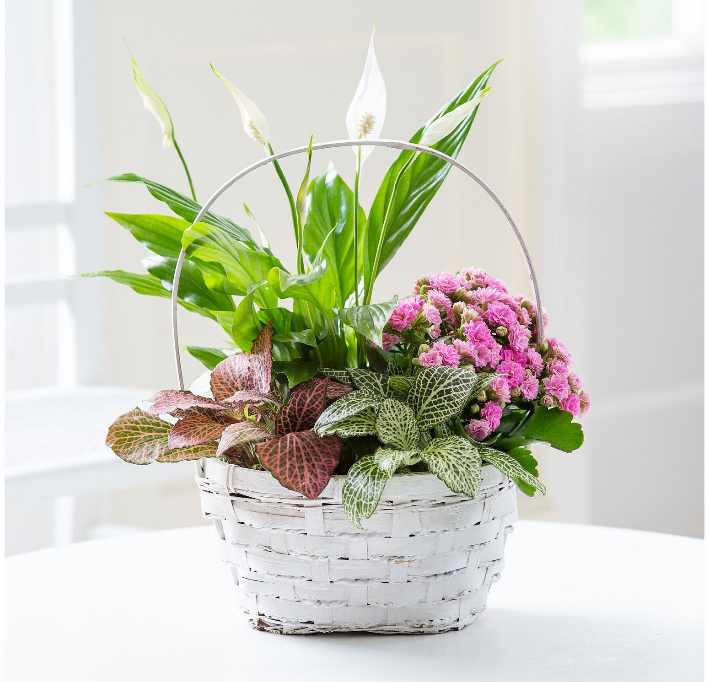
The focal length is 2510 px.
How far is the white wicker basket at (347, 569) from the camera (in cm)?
158.8
